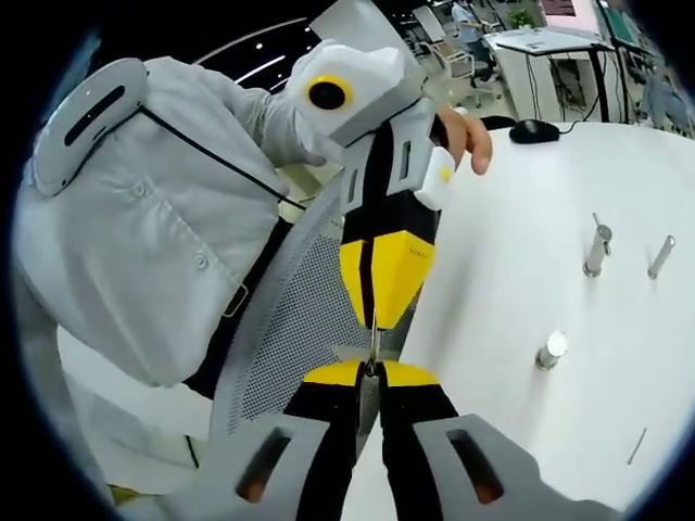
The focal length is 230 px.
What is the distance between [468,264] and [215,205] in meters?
0.29

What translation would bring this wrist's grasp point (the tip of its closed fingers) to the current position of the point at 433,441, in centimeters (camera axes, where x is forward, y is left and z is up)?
(-8.0, -1.5, 1.4)

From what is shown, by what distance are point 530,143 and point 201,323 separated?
1.829 feet

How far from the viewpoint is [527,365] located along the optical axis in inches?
6.39

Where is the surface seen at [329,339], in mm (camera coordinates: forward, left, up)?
(272, 39, -96)

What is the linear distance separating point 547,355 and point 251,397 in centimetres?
29.2

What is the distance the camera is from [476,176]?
1.129 feet

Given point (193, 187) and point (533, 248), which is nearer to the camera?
point (193, 187)

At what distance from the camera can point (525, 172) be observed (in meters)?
0.28

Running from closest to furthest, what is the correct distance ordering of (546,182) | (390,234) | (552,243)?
(390,234), (552,243), (546,182)

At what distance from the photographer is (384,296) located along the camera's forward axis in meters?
0.11

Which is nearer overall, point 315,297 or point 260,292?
point 260,292

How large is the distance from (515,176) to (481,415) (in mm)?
341

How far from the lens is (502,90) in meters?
1.85

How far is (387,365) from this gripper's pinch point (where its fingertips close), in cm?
2.2

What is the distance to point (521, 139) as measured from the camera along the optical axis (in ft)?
1.00

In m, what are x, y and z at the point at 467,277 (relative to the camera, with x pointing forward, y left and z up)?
(0.260, -0.130, -0.018)

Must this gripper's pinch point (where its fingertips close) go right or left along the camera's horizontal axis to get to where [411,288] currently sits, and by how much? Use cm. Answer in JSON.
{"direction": "right", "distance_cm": 2.1}

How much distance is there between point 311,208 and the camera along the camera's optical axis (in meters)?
0.28

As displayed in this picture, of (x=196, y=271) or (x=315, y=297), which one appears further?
(x=315, y=297)

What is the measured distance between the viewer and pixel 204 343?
173 mm

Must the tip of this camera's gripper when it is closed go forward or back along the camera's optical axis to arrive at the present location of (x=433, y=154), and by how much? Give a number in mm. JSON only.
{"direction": "back", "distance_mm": 25}

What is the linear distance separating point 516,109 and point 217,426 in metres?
2.56

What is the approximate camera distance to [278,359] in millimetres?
236

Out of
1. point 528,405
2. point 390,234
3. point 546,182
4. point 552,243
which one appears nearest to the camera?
point 390,234

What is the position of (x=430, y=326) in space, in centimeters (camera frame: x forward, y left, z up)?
(25.4, -8.2, -7.5)

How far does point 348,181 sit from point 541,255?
9.28 inches
